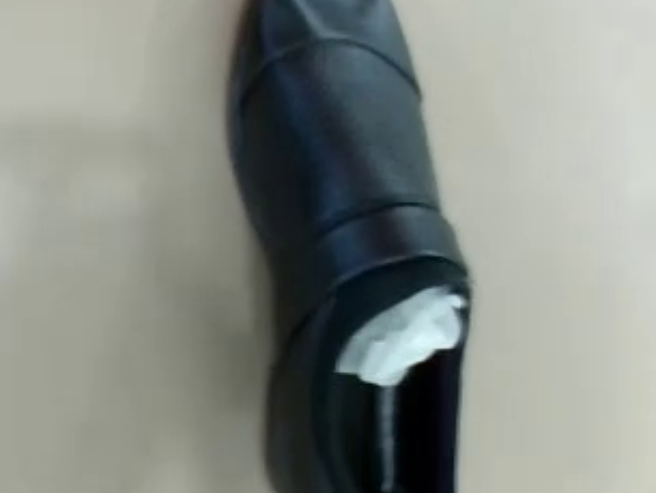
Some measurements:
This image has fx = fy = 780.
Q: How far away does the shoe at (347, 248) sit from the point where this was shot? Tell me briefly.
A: It's about 27.9 cm away.
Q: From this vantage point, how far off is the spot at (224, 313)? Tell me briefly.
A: It's 34.4 cm away.
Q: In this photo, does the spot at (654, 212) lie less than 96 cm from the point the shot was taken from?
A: Yes.
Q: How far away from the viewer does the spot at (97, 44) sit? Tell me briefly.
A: 31.9 cm.
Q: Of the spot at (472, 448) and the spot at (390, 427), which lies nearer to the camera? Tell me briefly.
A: The spot at (390, 427) is the nearer one.
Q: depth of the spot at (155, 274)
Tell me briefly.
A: That's 33.2 cm.
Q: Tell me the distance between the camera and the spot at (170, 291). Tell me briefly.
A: Depth: 33.4 cm.
